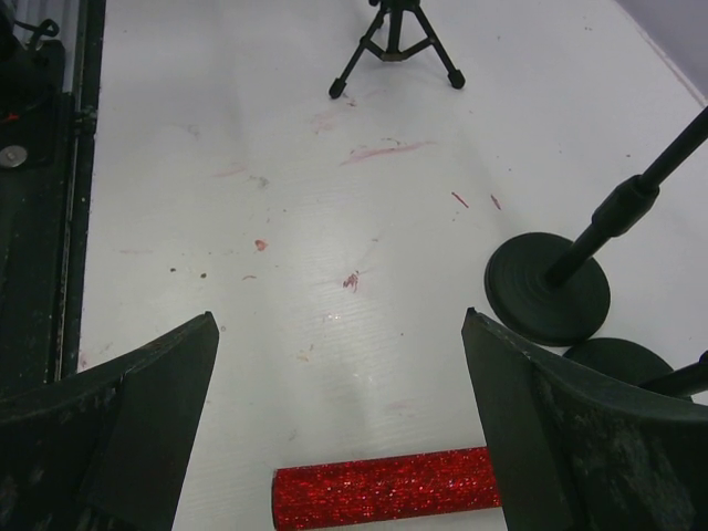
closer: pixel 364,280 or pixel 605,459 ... Pixel 605,459.
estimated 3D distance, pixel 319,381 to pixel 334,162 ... 23 cm.
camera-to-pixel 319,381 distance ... 35 cm.
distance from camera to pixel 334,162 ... 46 cm.
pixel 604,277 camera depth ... 39 cm.
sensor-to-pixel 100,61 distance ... 52 cm.
